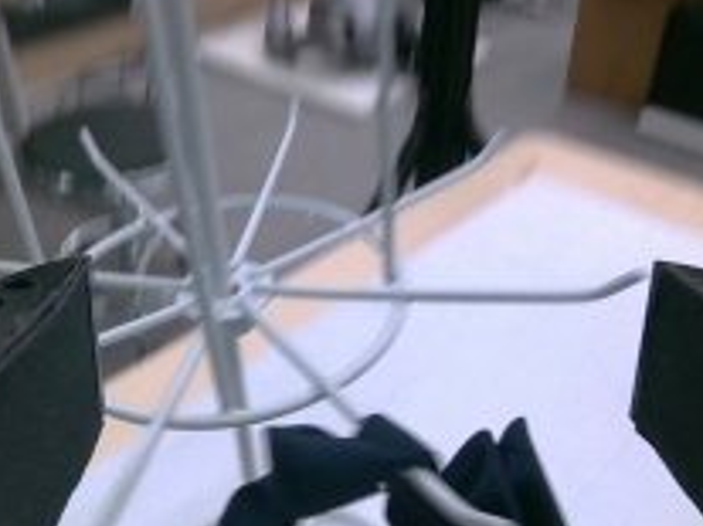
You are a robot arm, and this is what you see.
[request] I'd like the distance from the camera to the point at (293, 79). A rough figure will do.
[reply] 2.5 m
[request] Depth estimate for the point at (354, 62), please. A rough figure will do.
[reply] 2.5 m
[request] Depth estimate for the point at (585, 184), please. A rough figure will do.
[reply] 0.7 m
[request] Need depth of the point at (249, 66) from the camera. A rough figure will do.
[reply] 2.6 m
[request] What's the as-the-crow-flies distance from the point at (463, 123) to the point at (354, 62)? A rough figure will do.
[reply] 1.1 m
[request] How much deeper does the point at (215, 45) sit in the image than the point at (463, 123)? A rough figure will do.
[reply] 1.2 m
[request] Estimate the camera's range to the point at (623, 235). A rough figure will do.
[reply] 0.6 m
